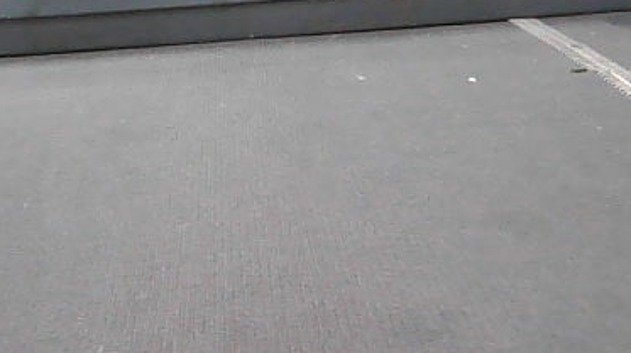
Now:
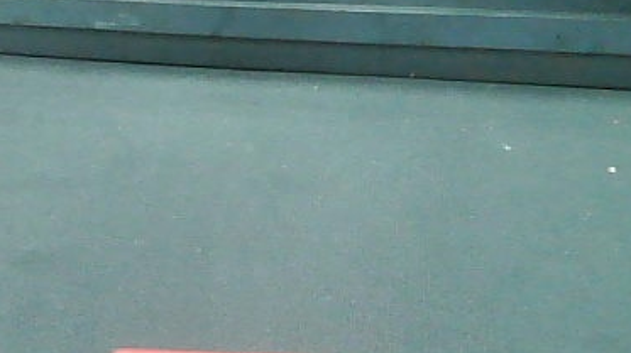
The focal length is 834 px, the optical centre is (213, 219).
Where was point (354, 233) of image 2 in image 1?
[209, 166]
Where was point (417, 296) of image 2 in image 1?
[288, 208]
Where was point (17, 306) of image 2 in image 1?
out of view
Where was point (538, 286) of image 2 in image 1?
[421, 180]
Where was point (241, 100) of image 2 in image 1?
[69, 76]
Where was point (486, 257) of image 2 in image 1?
[359, 165]
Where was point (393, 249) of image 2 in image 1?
[255, 172]
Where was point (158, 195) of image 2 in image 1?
out of view
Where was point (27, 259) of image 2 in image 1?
out of view
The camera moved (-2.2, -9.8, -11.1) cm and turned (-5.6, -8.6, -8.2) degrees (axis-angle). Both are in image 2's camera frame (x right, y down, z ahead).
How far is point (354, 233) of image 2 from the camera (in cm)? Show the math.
In image 1: (209, 166)
Lens distortion: small
Without the rotation = (209, 166) rotated by (5.6, 8.6, 8.2) degrees = (349, 91)
Parallax in y = 91 − 233 = -142 px
Pixels from centre = 91 − 219 = -128 px
Depth = (focal length × move down − pixels from centre × move ahead) ÷ parallax = (834 × (-9.8) − (-128) × (-11.1)) ÷ (-142) = (-8173.2 − 1420.8) ÷ (-142) = -9594 ÷ (-142) = 67.6 cm
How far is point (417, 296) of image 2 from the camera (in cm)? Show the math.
In image 1: (288, 208)
Lens distortion: small
Without the rotation = (288, 208) rotated by (5.6, 8.6, 8.2) degrees = (424, 145)
Parallax in y = 145 − 296 = -151 px
Pixels from centre = 145 − 219 = -74 px
Depth = (focal length × move down − pixels from centre × move ahead) ÷ parallax = (834 × (-9.8) − (-74) × (-11.1)) ÷ (-151) = (-8173.2 − 821.4) ÷ (-151) = -8994.6 ÷ (-151) = 59.6 cm
